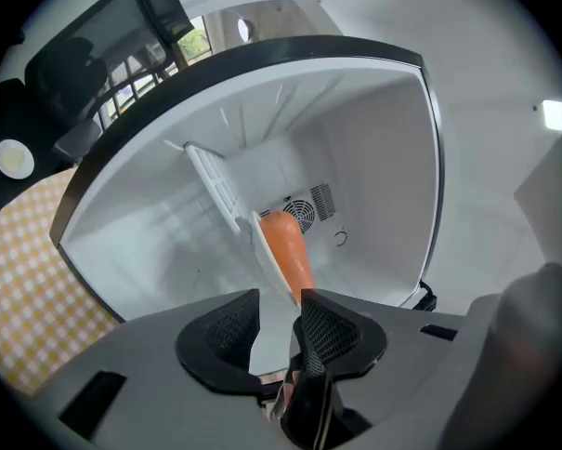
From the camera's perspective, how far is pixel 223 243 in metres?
0.308

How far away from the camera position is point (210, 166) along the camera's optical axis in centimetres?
11.9

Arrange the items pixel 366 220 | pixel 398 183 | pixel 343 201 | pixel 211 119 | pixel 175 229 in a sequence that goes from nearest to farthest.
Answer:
pixel 211 119 < pixel 398 183 < pixel 175 229 < pixel 366 220 < pixel 343 201

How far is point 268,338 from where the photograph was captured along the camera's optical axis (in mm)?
267

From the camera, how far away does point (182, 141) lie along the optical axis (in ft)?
0.255

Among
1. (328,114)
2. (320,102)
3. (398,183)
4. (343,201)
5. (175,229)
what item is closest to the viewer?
(320,102)

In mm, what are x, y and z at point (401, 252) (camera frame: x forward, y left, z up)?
(223, -235, -55)

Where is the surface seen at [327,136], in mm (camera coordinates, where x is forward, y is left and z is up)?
(260, -99, 188)

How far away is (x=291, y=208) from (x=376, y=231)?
7.67 inches

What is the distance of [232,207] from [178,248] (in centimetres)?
20.6

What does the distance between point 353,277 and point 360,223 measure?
0.134 metres

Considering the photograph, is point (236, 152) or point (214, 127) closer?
point (214, 127)

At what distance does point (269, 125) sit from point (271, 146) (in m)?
0.111

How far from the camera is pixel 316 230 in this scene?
0.347 meters

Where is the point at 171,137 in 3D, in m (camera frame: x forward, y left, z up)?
(0.064, 0.068, 0.054)

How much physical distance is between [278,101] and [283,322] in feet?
1.246

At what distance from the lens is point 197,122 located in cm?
6.6

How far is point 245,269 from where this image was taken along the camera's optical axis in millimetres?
349

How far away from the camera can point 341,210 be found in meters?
0.343

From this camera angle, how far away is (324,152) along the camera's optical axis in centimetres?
27.7

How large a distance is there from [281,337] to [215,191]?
31.8 cm

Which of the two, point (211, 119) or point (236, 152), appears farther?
point (236, 152)

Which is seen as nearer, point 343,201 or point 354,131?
point 354,131
